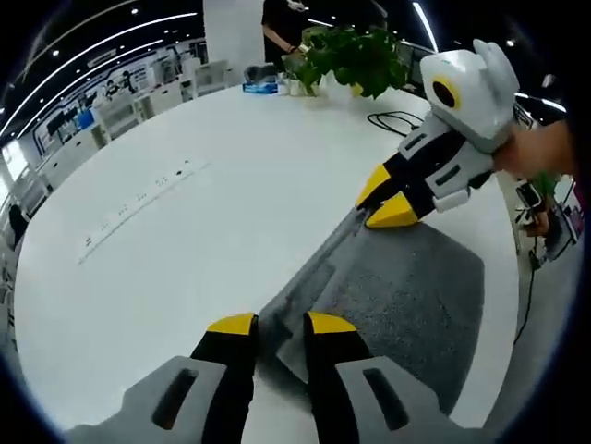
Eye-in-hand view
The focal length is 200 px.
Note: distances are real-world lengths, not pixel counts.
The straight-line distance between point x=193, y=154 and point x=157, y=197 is 11.9 centimetres.
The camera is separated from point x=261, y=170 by 27.8 centimetres.
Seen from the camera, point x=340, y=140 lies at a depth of 35.2 centimetres.
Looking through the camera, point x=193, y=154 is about 32.2 centimetres away.
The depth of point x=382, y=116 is 49.3 centimetres.
